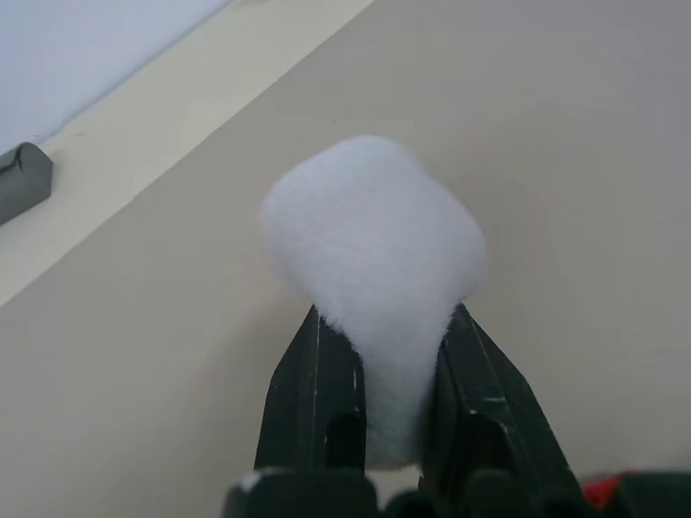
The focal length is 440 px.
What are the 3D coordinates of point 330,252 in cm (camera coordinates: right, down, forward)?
(-0.2, -0.1, 7.1)

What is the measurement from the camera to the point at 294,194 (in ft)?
0.255

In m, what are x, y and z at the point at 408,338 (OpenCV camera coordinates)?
(0.010, 0.012, 0.066)

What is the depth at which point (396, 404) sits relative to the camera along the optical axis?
0.067 m

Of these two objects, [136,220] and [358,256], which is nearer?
[358,256]

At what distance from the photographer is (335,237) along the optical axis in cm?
7.2

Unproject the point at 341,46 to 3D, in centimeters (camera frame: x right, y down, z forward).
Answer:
(-0.3, -16.5, 33.6)

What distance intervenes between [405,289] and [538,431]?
0.090 feet

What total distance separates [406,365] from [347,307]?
13 mm

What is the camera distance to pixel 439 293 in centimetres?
7.0

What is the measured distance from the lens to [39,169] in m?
0.394

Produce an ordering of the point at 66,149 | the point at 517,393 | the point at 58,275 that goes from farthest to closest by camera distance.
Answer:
the point at 66,149
the point at 58,275
the point at 517,393

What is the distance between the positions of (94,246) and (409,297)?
0.293 meters

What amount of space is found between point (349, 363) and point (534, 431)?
1.09 inches

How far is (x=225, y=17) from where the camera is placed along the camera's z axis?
49.8 cm

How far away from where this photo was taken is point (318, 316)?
0.071 meters

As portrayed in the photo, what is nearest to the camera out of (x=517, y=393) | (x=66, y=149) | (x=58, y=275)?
(x=517, y=393)

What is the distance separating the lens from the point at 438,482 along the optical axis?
0.065m

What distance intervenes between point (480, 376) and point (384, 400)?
15mm

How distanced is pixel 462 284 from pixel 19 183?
0.433 meters

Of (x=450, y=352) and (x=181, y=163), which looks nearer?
(x=450, y=352)

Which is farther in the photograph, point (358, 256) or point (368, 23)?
point (368, 23)

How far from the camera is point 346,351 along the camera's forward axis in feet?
0.213
